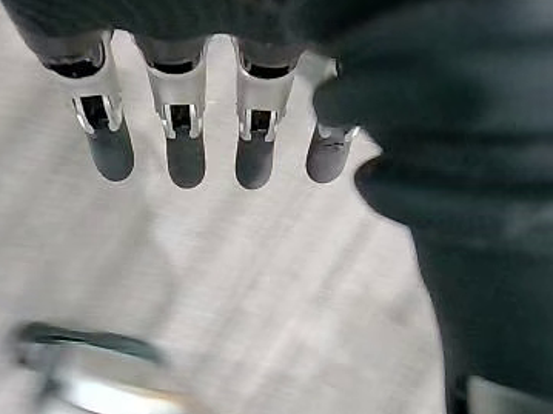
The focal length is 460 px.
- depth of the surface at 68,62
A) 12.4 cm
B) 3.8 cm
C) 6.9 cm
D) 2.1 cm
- A
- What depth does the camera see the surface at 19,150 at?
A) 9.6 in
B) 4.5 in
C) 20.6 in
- C
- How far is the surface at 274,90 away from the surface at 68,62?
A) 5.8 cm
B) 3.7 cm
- A
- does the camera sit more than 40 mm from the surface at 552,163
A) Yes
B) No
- A
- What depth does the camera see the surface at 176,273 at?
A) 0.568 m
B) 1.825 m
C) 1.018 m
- A
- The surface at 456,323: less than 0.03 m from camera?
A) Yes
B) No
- B
